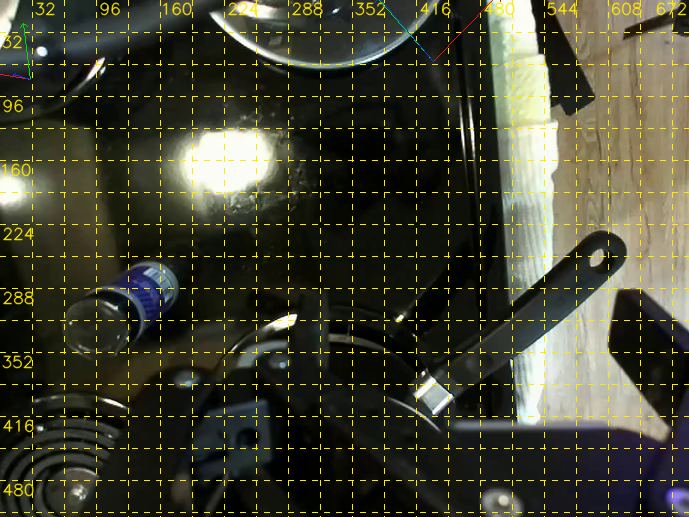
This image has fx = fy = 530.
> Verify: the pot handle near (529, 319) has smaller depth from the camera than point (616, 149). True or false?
true
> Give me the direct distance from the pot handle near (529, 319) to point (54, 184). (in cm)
38.9 cm
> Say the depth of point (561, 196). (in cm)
137.1 cm
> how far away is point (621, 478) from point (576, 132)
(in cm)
142.1 cm
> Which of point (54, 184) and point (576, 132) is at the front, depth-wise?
point (54, 184)
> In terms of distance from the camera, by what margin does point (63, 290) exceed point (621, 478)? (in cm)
38.2 cm
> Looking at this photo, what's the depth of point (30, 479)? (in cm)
48.4 cm
